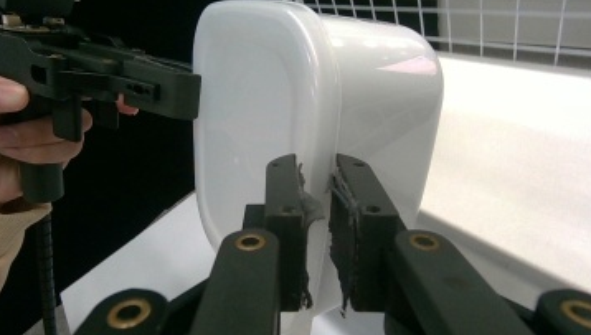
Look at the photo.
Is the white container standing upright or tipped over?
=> It looks tipped over, with its broad flat end facing sideways.
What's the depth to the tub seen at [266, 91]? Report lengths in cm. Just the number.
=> 13.9
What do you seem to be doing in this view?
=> You seem to be handling a white container, with your jaws at its rim and a second hand-held gripper nearby.
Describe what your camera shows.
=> Your black gripper jaws are at the rim of a glossy white container, with another black gripper held by a hand on the left and a white wire grid behind.
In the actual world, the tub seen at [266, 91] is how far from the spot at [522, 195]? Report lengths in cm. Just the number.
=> 14.3
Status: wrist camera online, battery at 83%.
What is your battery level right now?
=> Your battery is at 83%.
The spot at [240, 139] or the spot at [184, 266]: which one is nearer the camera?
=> spot at [240, 139]
